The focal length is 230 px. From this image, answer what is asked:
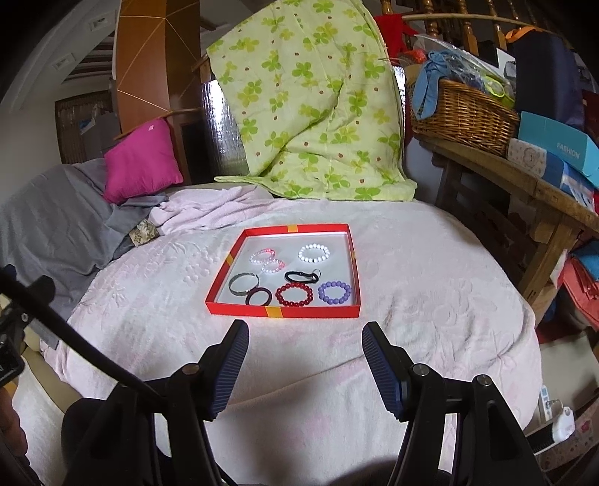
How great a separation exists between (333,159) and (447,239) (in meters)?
0.573

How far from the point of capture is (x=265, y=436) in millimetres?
223

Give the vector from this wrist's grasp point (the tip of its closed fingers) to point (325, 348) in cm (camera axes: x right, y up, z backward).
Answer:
(3.0, -8.9, -19.1)

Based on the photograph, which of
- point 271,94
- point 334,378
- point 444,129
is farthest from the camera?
point 271,94

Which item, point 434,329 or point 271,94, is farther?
point 271,94

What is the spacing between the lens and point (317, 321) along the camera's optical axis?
36.3 cm

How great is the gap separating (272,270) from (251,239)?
159mm

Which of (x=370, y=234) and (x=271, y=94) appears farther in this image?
(x=271, y=94)

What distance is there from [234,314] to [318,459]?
0.889ft

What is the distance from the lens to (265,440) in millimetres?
219

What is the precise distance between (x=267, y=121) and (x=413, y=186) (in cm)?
69.0

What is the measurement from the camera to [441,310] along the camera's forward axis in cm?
35.6

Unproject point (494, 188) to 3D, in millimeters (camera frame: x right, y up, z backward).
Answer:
(836, 328, -707)

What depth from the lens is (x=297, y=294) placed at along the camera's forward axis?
16.20 inches

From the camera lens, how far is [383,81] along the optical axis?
731mm

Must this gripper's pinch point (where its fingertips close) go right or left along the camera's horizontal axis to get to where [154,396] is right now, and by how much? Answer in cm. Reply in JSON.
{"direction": "left", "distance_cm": 5.3}

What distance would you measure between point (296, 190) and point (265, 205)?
16.0 cm

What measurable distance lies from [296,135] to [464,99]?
2.337ft

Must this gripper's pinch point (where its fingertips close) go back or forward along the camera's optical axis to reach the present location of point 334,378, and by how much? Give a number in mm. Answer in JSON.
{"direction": "forward", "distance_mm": 149}

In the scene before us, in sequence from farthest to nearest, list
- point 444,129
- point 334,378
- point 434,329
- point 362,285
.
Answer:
point 444,129 > point 362,285 > point 434,329 > point 334,378

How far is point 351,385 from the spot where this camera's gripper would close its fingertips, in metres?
0.199

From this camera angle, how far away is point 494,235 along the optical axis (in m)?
0.718

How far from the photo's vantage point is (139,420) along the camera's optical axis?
0.046m

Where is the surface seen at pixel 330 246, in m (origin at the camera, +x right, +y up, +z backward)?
(0.061, 0.039, -0.526)

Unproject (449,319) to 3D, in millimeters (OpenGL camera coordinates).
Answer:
(254, -99, -335)

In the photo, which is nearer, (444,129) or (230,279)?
(230,279)

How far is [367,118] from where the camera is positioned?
85.6 centimetres
